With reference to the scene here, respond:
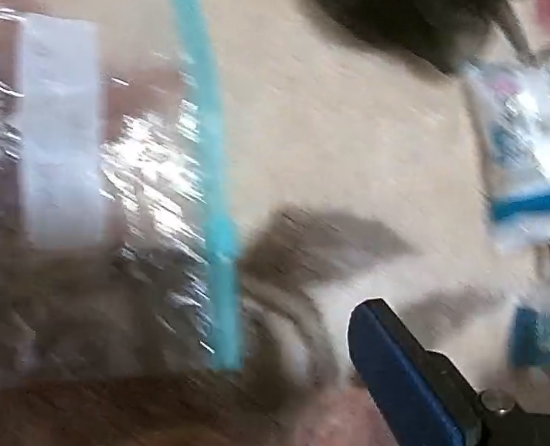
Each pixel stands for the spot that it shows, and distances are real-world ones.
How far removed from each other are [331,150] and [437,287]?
0.088 meters

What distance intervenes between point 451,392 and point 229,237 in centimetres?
11.9

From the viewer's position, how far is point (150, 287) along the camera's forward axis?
17.3cm

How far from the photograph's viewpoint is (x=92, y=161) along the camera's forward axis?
0.532 feet

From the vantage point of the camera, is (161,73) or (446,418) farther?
(161,73)

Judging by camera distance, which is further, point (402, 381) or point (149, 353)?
point (149, 353)

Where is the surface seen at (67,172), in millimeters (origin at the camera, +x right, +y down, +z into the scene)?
(-73, -17, 157)

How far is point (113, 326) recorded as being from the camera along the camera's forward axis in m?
0.165

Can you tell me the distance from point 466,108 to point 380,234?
8.8 centimetres

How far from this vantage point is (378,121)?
0.724ft

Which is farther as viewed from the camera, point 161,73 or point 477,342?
point 477,342

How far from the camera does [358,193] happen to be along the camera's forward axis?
0.710 ft

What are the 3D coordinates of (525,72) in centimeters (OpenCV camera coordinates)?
(14.0, -7.4, 22.4)

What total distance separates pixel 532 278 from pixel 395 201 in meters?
0.104

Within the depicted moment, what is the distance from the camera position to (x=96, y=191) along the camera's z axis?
0.163 meters

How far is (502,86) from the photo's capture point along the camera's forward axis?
0.223 meters

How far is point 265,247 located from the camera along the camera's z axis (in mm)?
196

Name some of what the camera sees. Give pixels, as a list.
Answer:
- clear zip bag [66,156]
